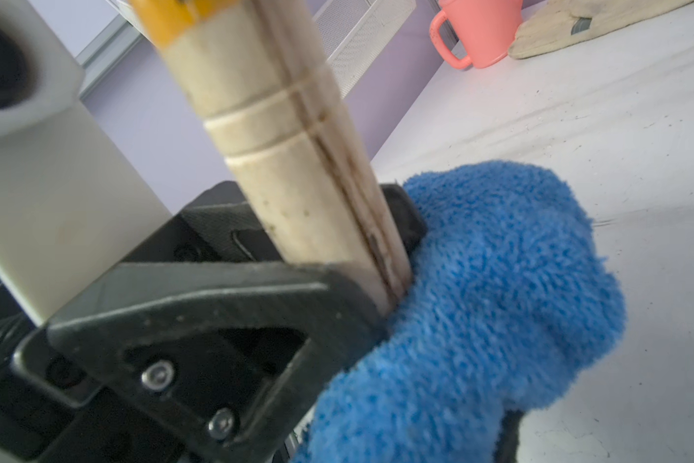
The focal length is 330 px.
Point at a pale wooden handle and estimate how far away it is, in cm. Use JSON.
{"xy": [236, 38], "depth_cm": 4.4}
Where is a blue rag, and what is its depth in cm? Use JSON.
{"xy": [509, 315], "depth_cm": 5.9}
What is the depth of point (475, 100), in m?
0.518
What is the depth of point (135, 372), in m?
0.079
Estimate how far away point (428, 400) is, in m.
0.053
